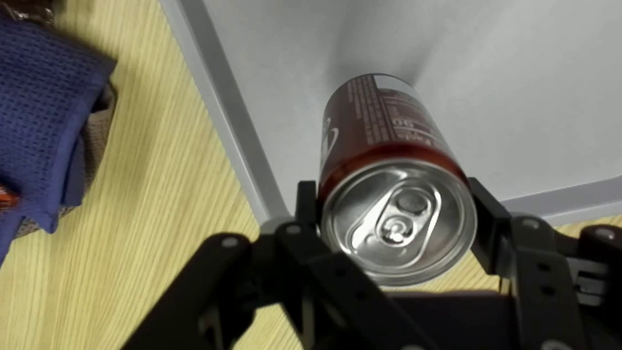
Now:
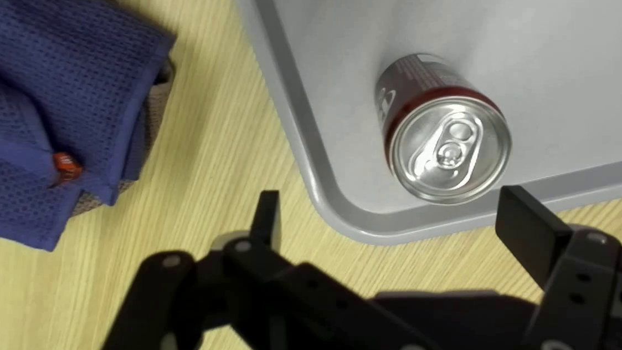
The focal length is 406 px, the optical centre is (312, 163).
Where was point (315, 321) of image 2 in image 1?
on the gripper
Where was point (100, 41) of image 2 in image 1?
[30, 72]
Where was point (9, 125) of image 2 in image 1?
out of view
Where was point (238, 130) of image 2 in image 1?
[185, 153]
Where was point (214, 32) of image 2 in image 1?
[155, 57]
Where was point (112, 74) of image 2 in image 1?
[44, 106]
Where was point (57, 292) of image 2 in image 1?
[12, 302]
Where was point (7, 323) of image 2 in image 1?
out of view
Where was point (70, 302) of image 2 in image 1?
[25, 312]
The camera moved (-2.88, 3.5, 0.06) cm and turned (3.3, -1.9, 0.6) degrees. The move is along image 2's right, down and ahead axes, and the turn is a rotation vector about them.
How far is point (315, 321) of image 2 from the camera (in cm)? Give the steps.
Match in image 1: it moves with the camera, so can't triangulate
Estimated depth ≈ 8.2 cm
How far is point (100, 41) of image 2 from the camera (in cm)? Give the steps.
Match in image 1: (30, 72)
Lens distortion: small
Corrected for the turn = (30, 72) rotated by (-3.3, 1.9, -0.6) degrees = (52, 101)
Disparity in y = 101 − 41 = 60 px
Pixels from centre = 101 − 163 = -62 px
Depth = (focal length × move down − pixels from centre × move ahead) ÷ disparity = (406 × 3.5 − (-62) × 0.06) ÷ 60 = (1421 − (-3.72)) ÷ 60 = 1424.72 ÷ 60 = 23.7 cm
